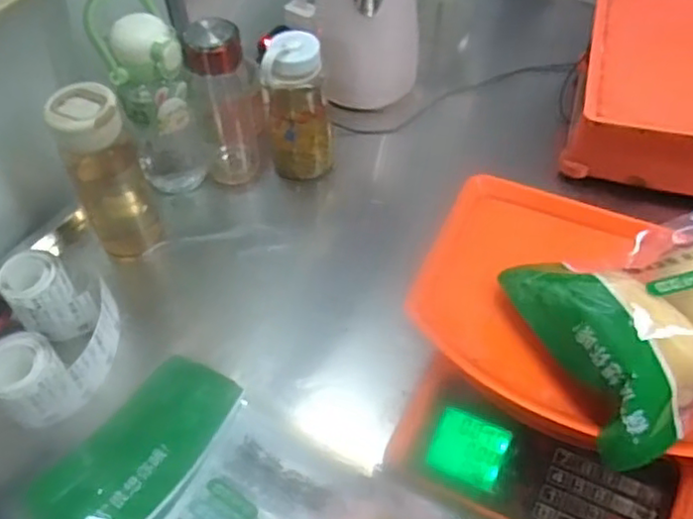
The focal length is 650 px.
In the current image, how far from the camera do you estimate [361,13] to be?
79.0cm

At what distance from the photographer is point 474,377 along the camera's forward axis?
1.751ft

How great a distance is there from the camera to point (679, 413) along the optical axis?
470 millimetres

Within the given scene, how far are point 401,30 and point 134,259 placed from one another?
436mm

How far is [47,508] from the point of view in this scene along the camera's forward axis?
1.785ft

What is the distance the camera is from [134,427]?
606 millimetres

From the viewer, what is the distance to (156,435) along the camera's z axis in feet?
1.987

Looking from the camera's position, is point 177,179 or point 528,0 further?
point 528,0

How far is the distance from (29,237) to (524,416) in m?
0.600

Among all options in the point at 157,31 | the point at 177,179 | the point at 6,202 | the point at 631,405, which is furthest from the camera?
the point at 177,179

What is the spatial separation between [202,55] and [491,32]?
108.9cm

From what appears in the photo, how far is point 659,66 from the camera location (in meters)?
0.808

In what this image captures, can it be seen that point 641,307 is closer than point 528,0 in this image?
Yes

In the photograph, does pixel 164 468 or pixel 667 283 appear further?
pixel 164 468

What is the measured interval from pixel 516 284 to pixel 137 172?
16.17 inches

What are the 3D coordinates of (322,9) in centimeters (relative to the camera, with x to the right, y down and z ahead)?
(-3.0, -31.3, 81.7)

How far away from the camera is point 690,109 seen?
2.485 ft

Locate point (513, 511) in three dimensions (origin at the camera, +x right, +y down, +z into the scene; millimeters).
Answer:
(135, 205, 543)

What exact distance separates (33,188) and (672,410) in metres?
0.689

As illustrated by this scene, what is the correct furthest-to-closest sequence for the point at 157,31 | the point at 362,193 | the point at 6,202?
the point at 362,193, the point at 6,202, the point at 157,31

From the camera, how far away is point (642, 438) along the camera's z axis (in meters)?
0.459

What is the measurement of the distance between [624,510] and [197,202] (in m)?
0.585

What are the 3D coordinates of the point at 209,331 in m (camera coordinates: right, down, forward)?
(-0.218, 0.114, 1.029)
